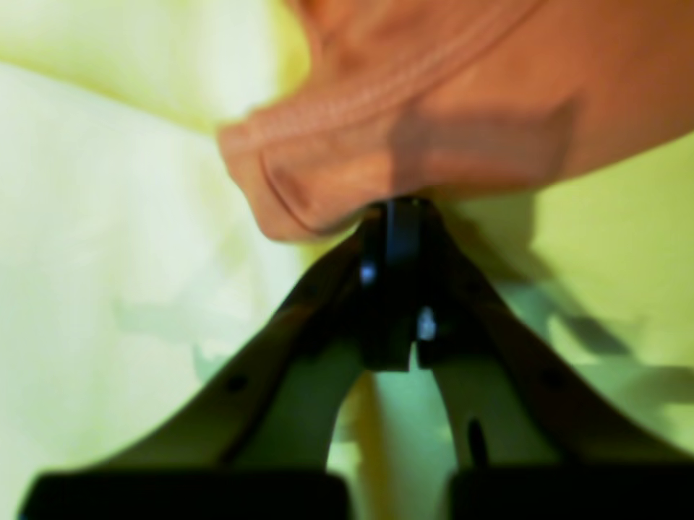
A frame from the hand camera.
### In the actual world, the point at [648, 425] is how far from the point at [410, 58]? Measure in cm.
13.9

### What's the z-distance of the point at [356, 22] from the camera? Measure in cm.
10.8

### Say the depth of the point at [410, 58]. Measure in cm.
10.3

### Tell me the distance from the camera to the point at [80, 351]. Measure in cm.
15.8

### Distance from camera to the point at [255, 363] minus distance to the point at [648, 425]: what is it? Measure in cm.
-4.7

